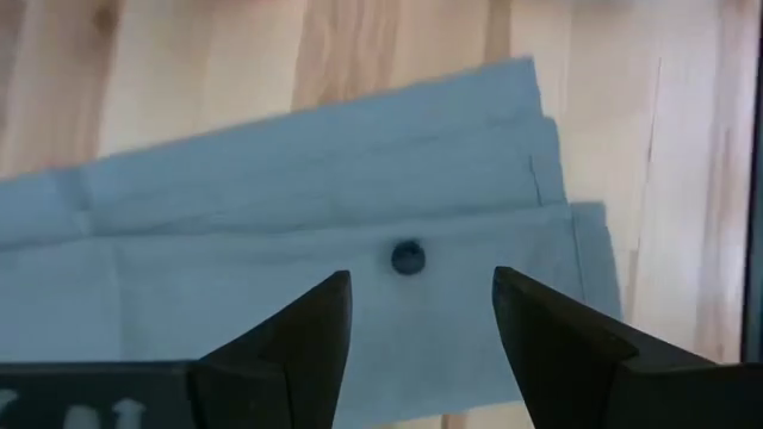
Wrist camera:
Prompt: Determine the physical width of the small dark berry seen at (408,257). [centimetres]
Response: 1.5 cm

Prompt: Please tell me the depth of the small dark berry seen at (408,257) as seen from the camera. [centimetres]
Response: 17.3 cm

